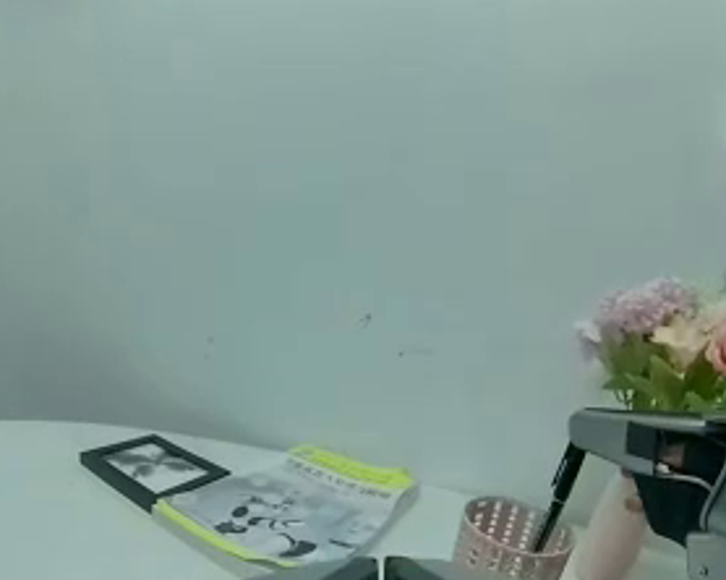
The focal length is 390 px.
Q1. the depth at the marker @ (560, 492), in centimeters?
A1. 23.9 centimeters

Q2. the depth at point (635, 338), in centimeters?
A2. 31.6 centimeters

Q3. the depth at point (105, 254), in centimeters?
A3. 69.4 centimeters

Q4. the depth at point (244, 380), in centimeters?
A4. 59.3 centimeters

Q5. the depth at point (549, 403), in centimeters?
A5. 47.5 centimeters

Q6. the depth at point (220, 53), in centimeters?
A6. 65.8 centimeters

